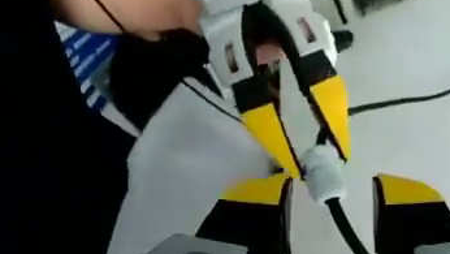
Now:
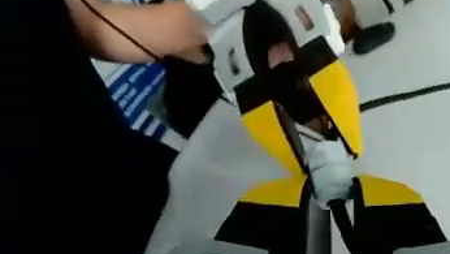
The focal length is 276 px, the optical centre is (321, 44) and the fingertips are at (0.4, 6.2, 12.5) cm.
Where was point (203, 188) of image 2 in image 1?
[164, 178]
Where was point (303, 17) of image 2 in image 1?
[305, 29]
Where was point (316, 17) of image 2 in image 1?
[317, 31]
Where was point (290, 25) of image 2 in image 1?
[292, 33]
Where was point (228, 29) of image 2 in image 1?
[226, 23]
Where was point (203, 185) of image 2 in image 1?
[164, 175]
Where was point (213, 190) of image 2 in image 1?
[175, 182]
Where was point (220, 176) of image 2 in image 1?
[181, 167]
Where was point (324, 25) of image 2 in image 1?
[324, 40]
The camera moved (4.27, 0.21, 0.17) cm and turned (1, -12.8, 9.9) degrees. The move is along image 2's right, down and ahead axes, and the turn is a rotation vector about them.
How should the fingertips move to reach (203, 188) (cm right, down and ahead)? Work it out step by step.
Same point in image 1: (164, 178)
Lens distortion: too large to triangulate
Estimated depth ~ 27.2 cm
Right of the camera ~ -14.0 cm
Down from the camera ~ 17.0 cm
From the fingertips = (right, down, depth) - fingertips = (-14.0, 17.0, 27.2) - (0.4, 6.2, 12.5) = (-14.4, 10.8, 14.7) cm
If I closed now, would that point be between the fingertips? no
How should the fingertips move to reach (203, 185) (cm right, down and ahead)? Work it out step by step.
Same point in image 1: (164, 175)
Lens distortion: too large to triangulate
Estimated depth ~ 27.4 cm
Right of the camera ~ -14.0 cm
Down from the camera ~ 16.7 cm
From the fingertips = (right, down, depth) - fingertips = (-14.0, 16.7, 27.4) - (0.4, 6.2, 12.5) = (-14.4, 10.5, 14.9) cm
If I closed now, would that point be between the fingertips? no
